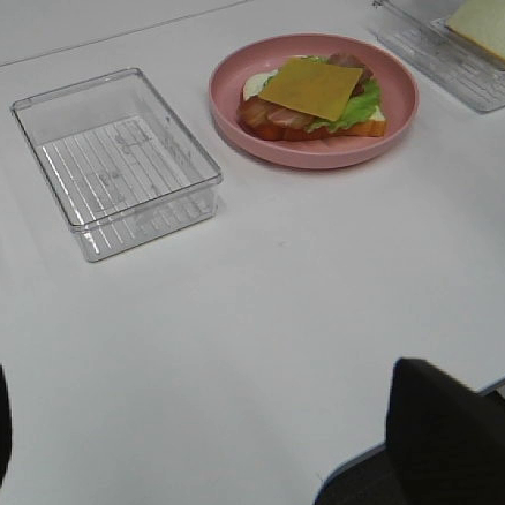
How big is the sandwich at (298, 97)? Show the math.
Physical size: about 13.5 cm
Edge pixels: (241, 101), (380, 93)
Size in pixels = sqrt((380 - 241)^2 + (101 - 93)^2) = 139 px
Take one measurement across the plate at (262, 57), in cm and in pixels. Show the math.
Physical size: about 20.3 cm
Edge pixels: (210, 101), (417, 101)
Size in pixels = 417 - 210 = 207 px
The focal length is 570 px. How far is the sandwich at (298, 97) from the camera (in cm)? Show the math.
Depth = focal length * physical size / size in pixels = 570 * 13.5 / 139 = 55.4 cm
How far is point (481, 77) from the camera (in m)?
0.58
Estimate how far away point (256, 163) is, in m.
0.55
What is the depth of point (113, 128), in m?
0.59
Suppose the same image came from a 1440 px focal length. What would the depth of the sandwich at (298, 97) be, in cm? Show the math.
Depth = focal length * physical size / size in pixels = 1440 * 13.5 / 139 = 139.9 cm
